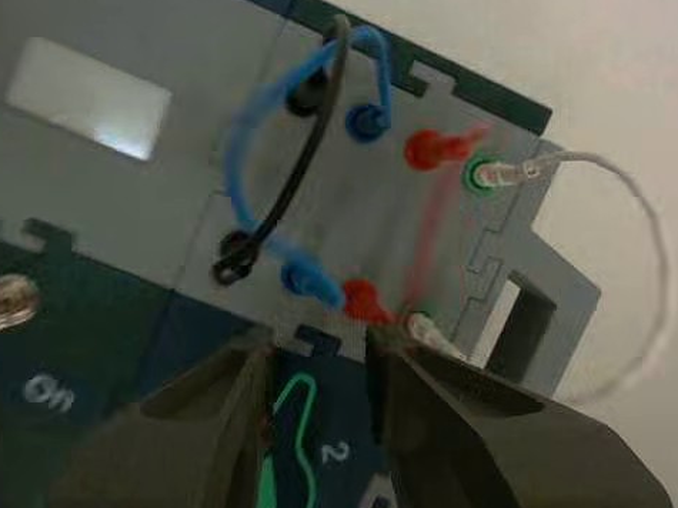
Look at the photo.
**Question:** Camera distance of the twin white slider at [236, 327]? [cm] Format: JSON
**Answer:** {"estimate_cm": null}

**Question:** Where in the image do you see a grey panel, and how far from the camera (in cm)? Format: JSON
**Answer:** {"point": [42, 186], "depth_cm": 19.0}

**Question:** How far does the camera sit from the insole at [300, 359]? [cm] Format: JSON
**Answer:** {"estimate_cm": null}

**Question:** How far does the surface at [177, 159] lie from the point of view of this shot? [cm] Format: JSON
**Answer:** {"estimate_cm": 19.7}

